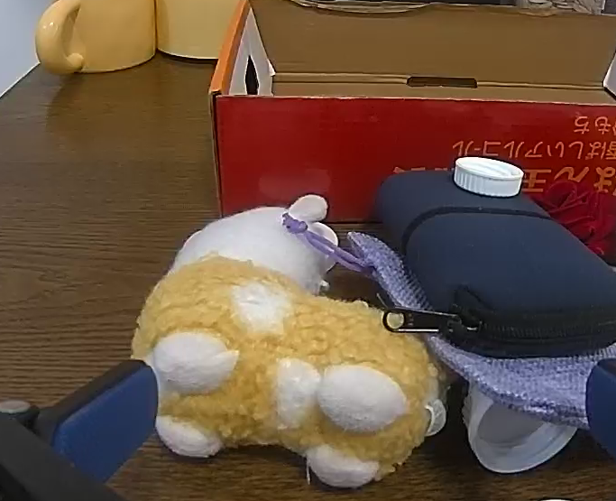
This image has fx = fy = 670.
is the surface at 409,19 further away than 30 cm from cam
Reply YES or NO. YES
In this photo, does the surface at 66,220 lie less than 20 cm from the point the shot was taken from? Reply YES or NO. NO
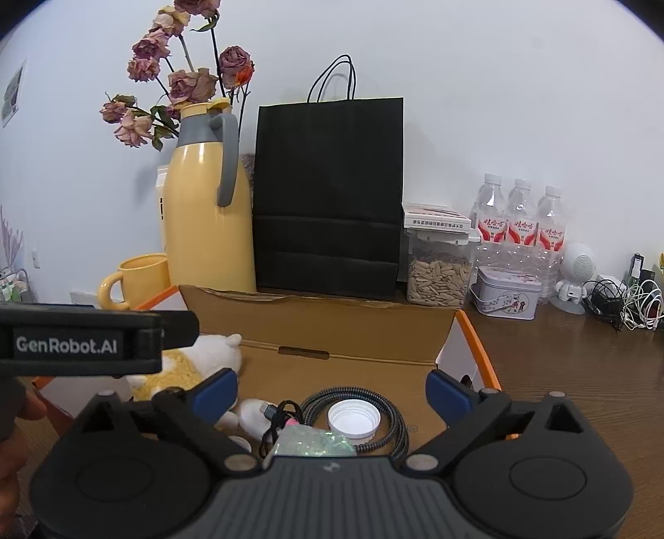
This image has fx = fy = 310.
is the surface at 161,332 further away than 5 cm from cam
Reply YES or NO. YES
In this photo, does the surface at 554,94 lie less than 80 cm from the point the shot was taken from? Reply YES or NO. YES
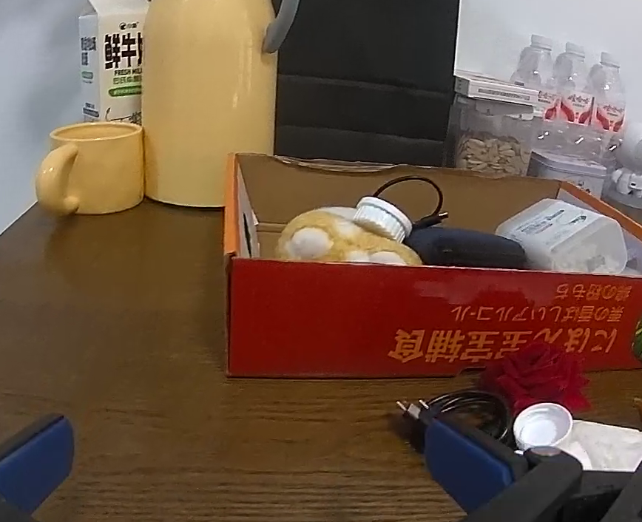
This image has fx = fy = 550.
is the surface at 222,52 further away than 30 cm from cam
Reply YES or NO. YES
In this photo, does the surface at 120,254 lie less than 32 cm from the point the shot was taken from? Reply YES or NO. NO
